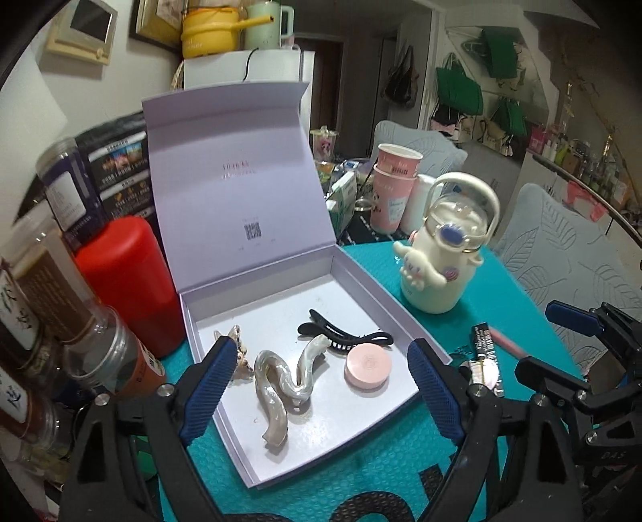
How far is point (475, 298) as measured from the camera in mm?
359

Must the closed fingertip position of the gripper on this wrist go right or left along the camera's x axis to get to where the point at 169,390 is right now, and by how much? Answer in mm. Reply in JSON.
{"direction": "left", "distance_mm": 53}

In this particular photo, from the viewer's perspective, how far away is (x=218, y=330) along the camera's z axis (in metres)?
0.285

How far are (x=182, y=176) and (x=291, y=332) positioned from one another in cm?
23.4

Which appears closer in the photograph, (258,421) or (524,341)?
(258,421)

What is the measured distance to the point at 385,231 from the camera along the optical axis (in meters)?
0.490

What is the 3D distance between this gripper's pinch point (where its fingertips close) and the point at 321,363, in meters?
0.150

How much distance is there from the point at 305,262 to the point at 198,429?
0.278 m

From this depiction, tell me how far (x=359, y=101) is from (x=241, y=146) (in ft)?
10.772

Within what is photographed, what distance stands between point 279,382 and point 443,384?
0.558 feet

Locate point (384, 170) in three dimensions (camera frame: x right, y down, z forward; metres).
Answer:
(0.119, -0.184, 0.412)

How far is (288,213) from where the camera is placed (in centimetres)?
31.1

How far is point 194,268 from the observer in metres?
0.260

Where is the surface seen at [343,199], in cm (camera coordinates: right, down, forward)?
(4.1, -12.6, 41.9)

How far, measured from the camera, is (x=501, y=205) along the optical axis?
5.484 ft

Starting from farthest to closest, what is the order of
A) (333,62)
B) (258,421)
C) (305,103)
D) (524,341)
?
(333,62)
(305,103)
(524,341)
(258,421)

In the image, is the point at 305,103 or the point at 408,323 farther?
the point at 305,103

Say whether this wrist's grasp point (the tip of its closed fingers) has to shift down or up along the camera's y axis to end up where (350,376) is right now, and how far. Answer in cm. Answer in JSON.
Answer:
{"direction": "down", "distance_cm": 7.3}

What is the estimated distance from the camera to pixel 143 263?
0.629 ft

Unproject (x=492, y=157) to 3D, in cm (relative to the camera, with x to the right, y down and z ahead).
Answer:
(157.7, -104.2, 165.0)

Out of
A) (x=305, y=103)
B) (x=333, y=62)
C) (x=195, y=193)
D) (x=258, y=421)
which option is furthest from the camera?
(x=333, y=62)

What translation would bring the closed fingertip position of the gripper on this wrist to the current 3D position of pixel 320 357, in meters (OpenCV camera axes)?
(0.001, 0.063, 0.139)

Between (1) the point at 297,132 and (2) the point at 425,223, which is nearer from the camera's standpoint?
(2) the point at 425,223

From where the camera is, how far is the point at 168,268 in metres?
0.247

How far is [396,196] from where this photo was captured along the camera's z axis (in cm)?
43.2

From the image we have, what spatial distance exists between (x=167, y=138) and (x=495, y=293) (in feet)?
1.879

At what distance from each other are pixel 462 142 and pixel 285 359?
2.240 meters
